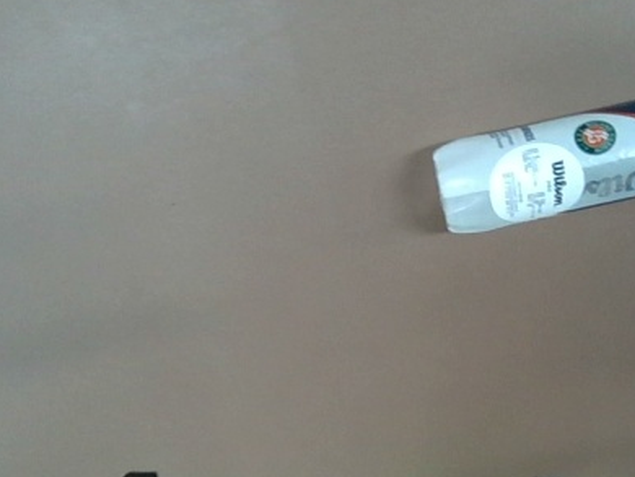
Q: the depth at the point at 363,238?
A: Approximately 55.9 cm
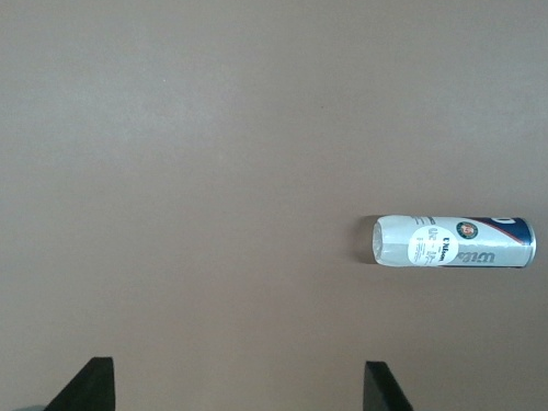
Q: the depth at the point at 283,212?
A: Approximately 65.8 cm
